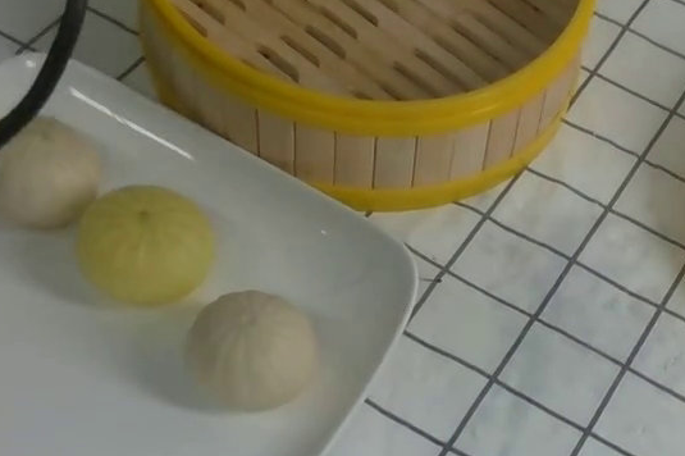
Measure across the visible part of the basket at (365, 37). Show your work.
Real size ≈ 20.5 cm
Edge pixels: (146, 62), (579, 62)
Size in pixels = 579 − 146 = 433 px
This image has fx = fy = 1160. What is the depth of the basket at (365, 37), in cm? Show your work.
Distance = focal length × real size / size in pixels = 1160 × 20.5 / 433 = 54.9 cm
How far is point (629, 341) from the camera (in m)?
0.541
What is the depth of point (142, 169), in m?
0.544
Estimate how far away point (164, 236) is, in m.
0.488
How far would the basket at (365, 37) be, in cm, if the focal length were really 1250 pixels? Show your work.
Distance = focal length × real size / size in pixels = 1250 × 20.5 / 433 = 59.2 cm
